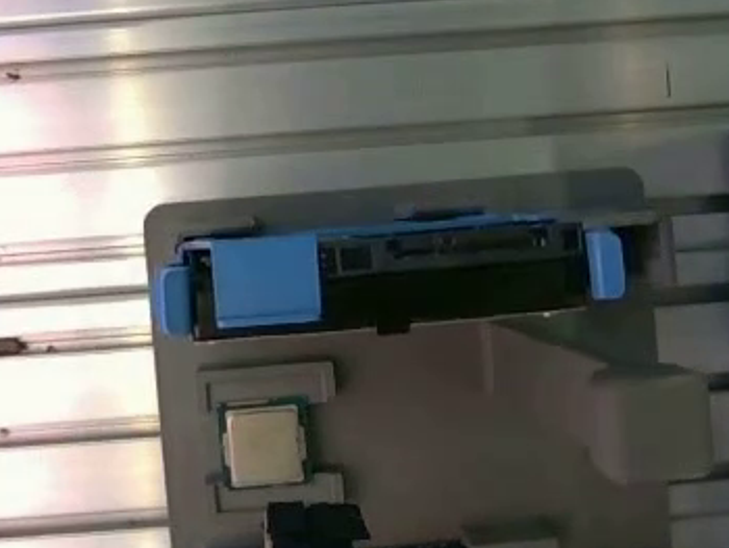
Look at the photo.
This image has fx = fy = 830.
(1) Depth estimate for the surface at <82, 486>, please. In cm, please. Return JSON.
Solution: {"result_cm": 35.7}
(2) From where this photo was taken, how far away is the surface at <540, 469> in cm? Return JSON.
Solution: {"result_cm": 37.7}
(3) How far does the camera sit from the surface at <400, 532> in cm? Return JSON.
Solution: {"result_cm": 36.8}
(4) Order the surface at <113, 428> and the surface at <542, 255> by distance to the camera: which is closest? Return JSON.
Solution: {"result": "surface at <542, 255>"}
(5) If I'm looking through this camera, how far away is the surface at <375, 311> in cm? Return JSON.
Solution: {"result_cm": 21.0}
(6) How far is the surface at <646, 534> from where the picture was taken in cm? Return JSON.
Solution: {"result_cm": 38.6}
